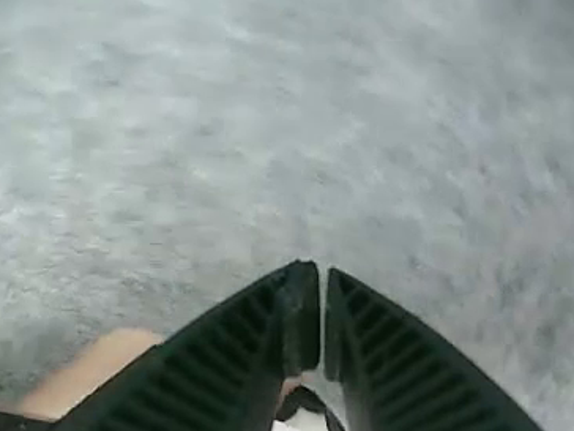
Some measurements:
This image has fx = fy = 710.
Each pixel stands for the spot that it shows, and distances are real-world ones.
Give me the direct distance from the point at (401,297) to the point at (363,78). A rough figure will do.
approx. 8 cm
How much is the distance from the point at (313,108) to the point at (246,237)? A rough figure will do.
approx. 5 cm
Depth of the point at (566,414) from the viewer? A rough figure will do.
approx. 25 cm
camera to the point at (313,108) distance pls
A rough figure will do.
approx. 21 cm
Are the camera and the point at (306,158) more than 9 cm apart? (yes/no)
yes
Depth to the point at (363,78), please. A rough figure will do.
approx. 20 cm
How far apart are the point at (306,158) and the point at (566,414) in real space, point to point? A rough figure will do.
approx. 14 cm
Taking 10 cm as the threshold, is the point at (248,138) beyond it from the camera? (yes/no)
yes
